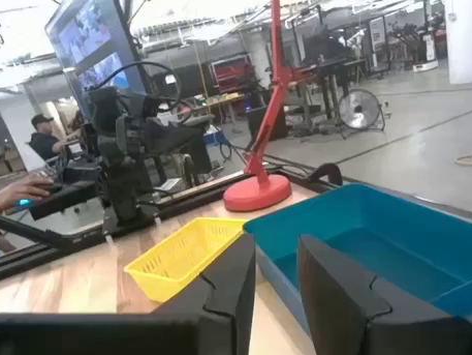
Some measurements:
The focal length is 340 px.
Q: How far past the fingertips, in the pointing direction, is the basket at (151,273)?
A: Approx. 26.7 cm.
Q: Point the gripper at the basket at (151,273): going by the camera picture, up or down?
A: Down.
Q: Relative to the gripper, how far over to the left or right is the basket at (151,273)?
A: 13.1 cm left.
